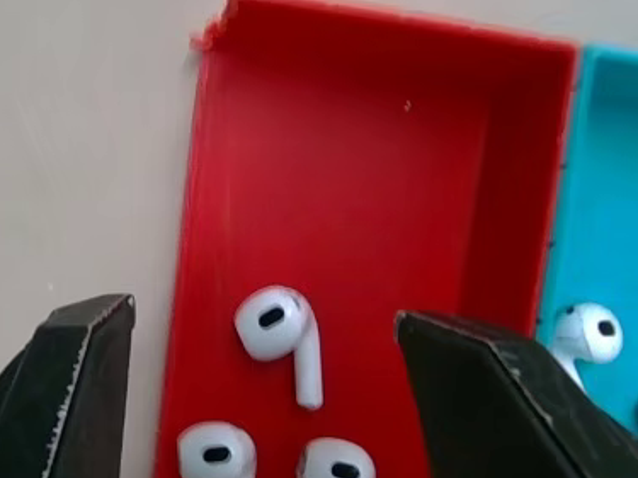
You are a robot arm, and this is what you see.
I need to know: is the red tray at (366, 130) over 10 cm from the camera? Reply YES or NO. YES
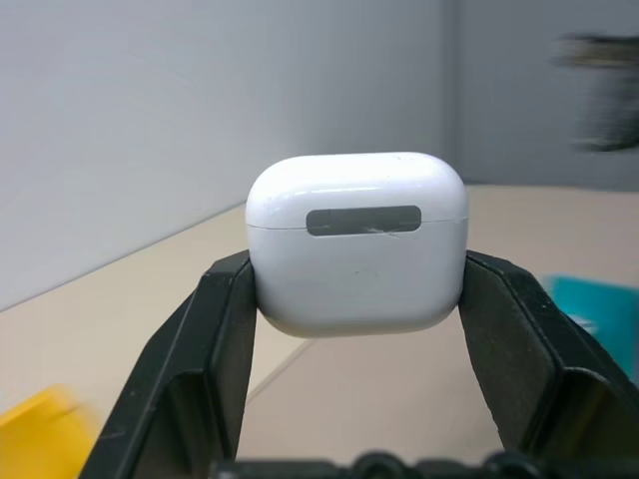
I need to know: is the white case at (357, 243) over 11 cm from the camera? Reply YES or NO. NO
